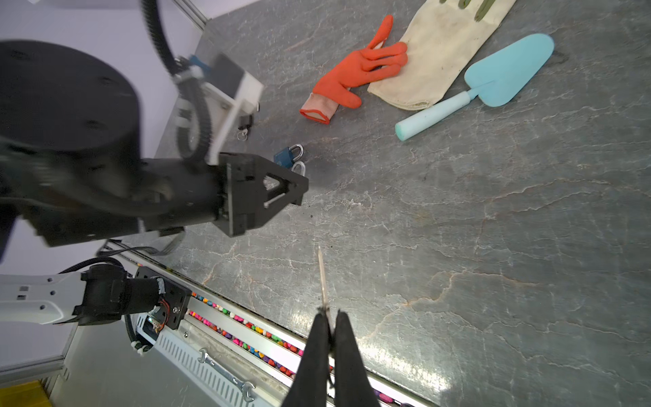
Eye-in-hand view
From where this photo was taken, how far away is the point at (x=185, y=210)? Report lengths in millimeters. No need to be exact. It's 186 mm away.
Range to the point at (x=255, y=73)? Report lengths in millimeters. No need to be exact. Depth: 562 mm.
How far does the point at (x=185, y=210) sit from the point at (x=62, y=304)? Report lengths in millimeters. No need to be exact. My estimate is 332 mm.
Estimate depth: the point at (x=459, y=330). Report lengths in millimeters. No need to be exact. Roughly 256 mm from the viewpoint.
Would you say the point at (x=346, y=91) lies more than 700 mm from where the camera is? no
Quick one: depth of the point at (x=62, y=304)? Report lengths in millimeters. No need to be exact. About 328 mm.
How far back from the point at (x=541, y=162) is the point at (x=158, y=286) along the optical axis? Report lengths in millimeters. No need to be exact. by 205 mm
